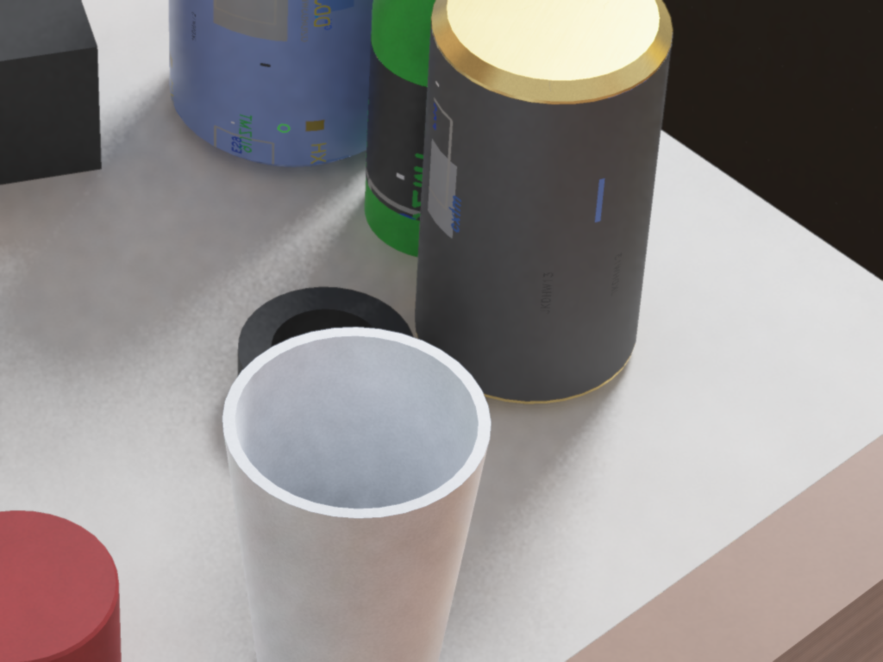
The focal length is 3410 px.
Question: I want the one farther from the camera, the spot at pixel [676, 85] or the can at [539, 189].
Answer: spot at pixel [676, 85]

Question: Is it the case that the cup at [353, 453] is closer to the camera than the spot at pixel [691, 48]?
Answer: Yes.

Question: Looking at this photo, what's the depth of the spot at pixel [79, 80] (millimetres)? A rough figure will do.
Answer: 1032

